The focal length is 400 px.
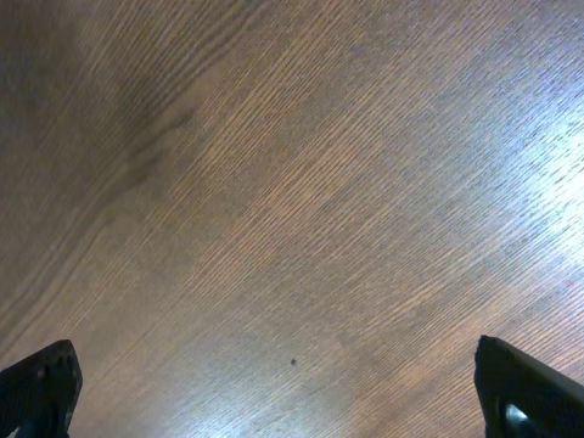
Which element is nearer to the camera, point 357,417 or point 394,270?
point 394,270

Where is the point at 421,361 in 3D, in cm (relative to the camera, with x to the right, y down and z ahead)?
(8.8, 9.7, 27.4)

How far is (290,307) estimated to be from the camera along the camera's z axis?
0.274 m

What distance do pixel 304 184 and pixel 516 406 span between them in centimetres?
18.1

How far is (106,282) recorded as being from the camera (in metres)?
0.289

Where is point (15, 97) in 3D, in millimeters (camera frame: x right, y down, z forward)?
(-187, -82, 253)

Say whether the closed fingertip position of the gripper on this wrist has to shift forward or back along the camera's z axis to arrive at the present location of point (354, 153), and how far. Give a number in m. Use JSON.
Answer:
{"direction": "forward", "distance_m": 0.142}

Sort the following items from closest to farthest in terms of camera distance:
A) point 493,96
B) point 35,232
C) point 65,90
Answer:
point 493,96 → point 65,90 → point 35,232

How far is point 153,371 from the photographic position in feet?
1.013

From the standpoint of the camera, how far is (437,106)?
0.223 metres

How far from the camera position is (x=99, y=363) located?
314 millimetres

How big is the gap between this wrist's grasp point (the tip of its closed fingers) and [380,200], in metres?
0.166

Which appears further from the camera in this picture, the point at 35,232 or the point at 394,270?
the point at 35,232

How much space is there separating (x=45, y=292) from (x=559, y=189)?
1.179 ft

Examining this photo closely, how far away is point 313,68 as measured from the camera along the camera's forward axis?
0.224 metres

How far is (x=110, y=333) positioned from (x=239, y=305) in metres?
0.113

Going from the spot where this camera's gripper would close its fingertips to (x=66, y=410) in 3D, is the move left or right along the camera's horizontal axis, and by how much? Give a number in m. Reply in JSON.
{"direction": "left", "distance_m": 0.047}

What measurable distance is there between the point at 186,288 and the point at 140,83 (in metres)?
0.142

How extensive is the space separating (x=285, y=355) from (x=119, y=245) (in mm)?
144

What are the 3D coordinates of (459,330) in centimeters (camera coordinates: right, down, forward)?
(10.8, 7.2, 26.3)

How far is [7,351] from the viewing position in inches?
12.78

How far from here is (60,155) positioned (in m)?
0.261

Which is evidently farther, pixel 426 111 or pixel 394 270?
pixel 394 270

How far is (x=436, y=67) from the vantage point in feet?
0.711

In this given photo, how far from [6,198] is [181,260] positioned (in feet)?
0.463

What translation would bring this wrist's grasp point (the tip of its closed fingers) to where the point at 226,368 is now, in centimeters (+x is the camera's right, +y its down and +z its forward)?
(-4.4, 7.9, 20.3)

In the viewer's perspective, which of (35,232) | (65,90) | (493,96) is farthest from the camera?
(35,232)
